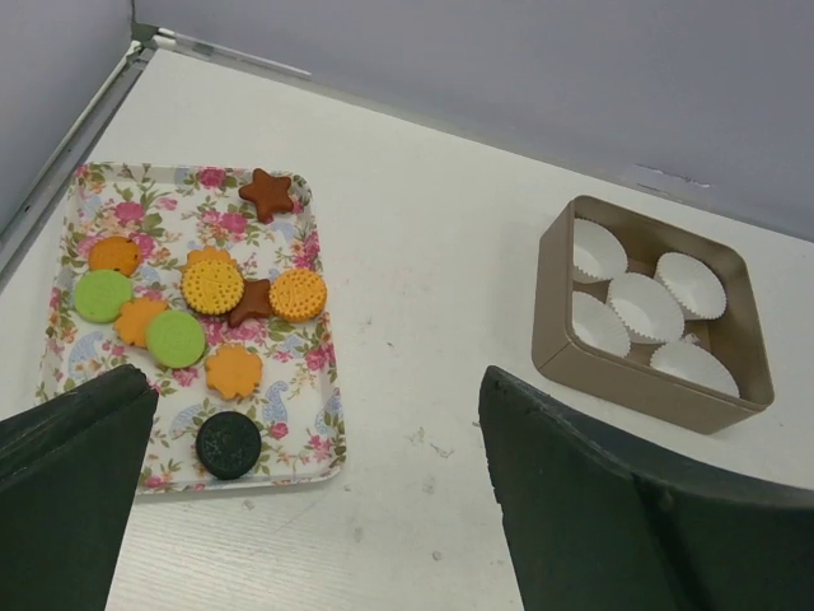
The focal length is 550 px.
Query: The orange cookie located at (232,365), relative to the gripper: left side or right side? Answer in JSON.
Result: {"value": "left"}
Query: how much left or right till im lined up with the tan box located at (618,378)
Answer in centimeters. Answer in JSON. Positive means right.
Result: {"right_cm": 24.2}
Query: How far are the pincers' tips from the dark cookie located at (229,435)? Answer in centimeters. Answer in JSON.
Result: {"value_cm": 25.5}
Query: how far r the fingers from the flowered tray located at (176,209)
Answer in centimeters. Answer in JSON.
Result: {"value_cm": 38.9}
